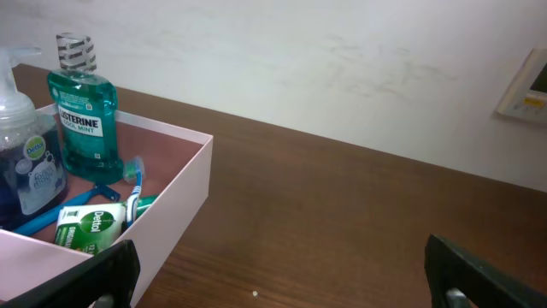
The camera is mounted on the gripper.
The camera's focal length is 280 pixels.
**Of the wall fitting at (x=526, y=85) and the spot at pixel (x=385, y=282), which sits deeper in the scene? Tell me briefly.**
I'd go with the wall fitting at (x=526, y=85).

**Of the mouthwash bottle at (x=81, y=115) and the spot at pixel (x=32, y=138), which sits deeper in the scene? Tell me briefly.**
I'd go with the mouthwash bottle at (x=81, y=115).

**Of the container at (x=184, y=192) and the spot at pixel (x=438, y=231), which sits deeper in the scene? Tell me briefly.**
I'd go with the spot at pixel (x=438, y=231).

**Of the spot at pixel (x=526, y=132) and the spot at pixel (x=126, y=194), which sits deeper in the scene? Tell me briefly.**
I'd go with the spot at pixel (x=526, y=132).

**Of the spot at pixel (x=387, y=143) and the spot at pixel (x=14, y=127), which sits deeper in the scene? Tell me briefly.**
I'd go with the spot at pixel (x=387, y=143).

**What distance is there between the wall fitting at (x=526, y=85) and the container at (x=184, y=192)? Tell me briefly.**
They're about 24.2 inches apart.

